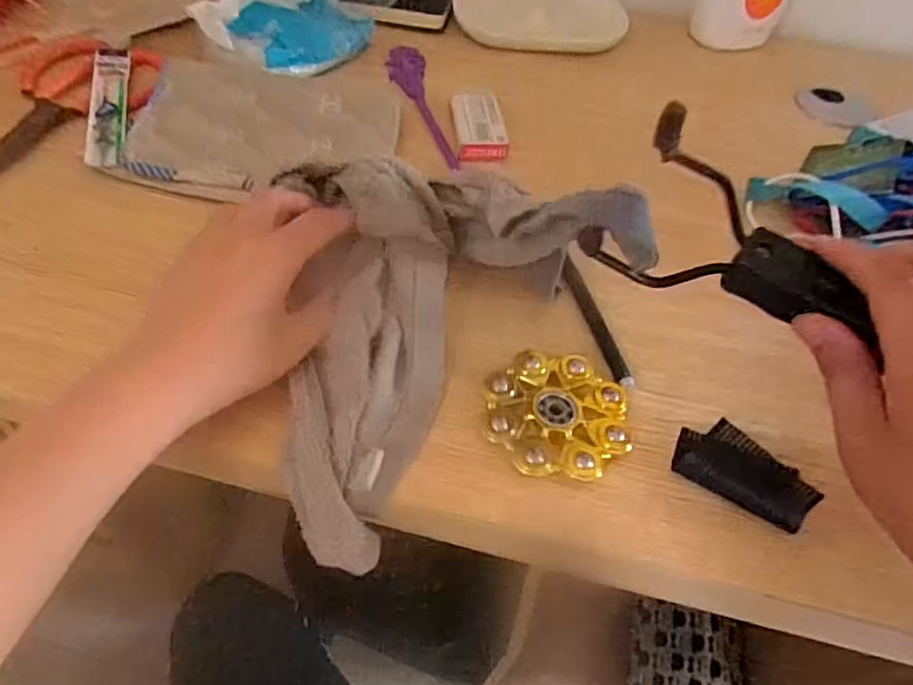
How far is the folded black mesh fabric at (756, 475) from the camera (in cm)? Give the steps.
Endpoints: (679, 432), (816, 506)
Physical size ≈ 7.9 cm
Size in pixels = √((816 − 679)² + (506 − 432)²) = 156 px
Focal length ≈ 600 px
Distance = focal length × physical size / size in pixels = 600 × 7.9 / 156 = 30.4 cm
